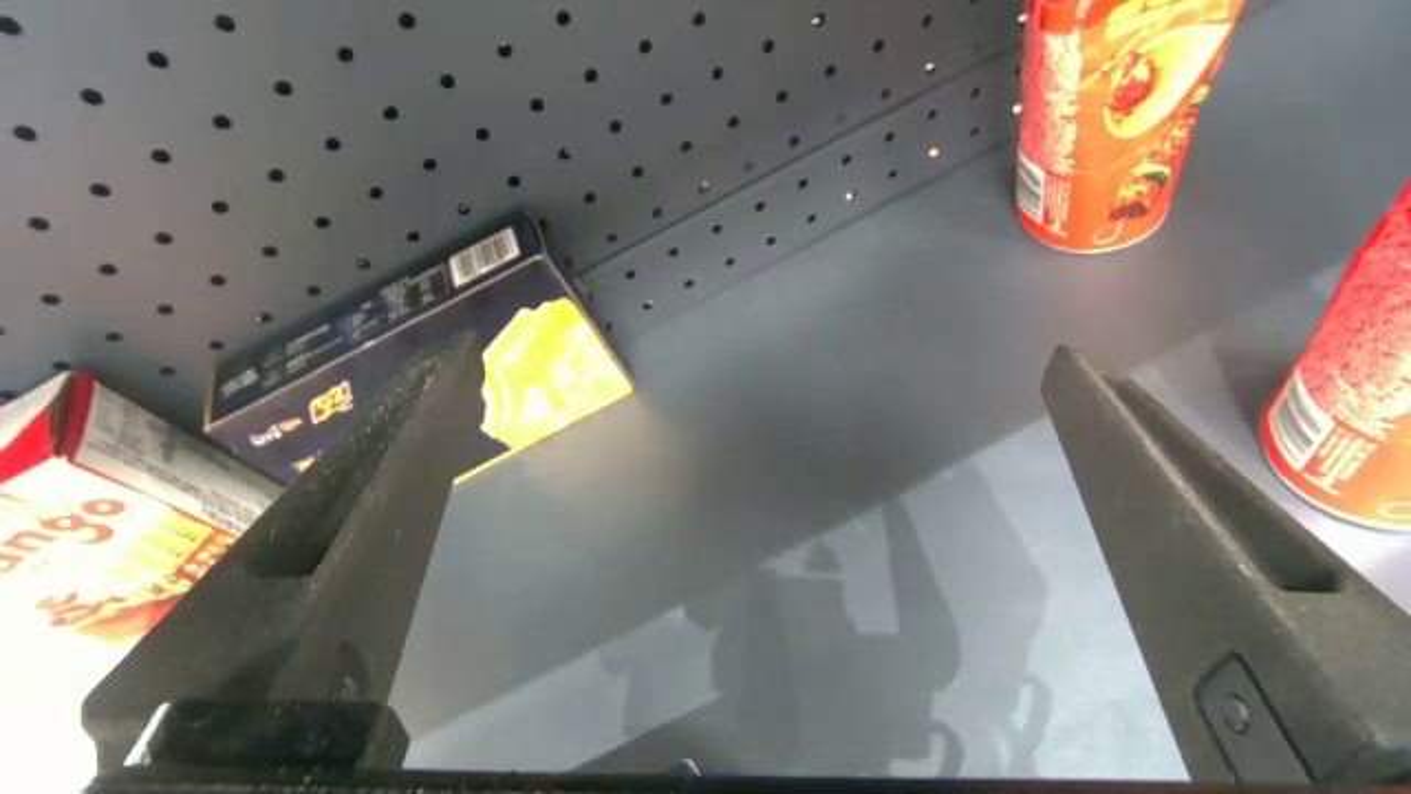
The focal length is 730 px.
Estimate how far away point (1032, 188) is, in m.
0.344
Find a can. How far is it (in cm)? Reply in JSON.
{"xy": [1125, 56], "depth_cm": 27.1}
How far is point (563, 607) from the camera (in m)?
0.331
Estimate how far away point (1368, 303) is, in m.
0.210
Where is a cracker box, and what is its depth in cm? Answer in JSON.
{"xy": [296, 387], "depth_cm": 30.5}
